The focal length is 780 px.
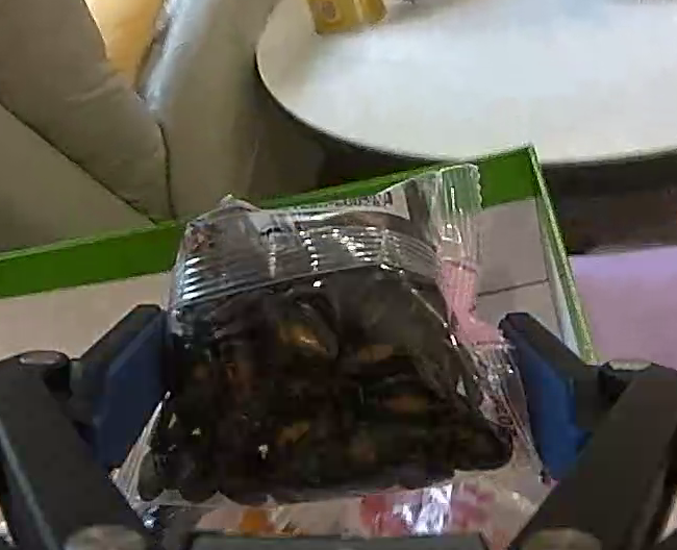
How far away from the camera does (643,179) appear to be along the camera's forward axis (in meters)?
0.509

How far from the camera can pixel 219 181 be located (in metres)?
0.741

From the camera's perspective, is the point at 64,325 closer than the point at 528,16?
Yes

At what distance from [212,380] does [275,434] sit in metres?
0.014

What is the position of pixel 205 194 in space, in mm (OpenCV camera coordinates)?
(-127, -76, 732)

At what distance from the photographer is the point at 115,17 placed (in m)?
0.935

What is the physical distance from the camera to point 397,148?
1.961 feet

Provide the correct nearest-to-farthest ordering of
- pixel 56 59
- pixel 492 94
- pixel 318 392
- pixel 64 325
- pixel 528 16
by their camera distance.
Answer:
pixel 318 392 → pixel 64 325 → pixel 56 59 → pixel 492 94 → pixel 528 16

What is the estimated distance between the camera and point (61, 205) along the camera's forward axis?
0.564 m

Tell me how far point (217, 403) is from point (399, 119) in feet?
1.713

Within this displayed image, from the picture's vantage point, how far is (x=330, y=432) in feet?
0.421

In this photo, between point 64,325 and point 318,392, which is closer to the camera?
point 318,392

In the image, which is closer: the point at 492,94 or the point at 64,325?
the point at 64,325

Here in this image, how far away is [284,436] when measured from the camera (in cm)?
12.9

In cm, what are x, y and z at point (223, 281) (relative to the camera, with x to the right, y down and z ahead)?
(-2.0, 0.1, 13.6)

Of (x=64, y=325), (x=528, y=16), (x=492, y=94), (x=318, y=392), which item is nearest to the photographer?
(x=318, y=392)

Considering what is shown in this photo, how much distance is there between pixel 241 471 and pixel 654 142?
456mm

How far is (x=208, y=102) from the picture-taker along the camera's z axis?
0.738 meters

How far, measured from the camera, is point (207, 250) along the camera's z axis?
14.1 cm

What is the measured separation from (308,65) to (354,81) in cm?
8.0

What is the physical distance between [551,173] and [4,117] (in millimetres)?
387

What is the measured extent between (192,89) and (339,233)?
0.615 m

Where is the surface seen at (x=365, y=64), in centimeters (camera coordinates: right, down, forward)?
(2.6, -20.2, 72.3)
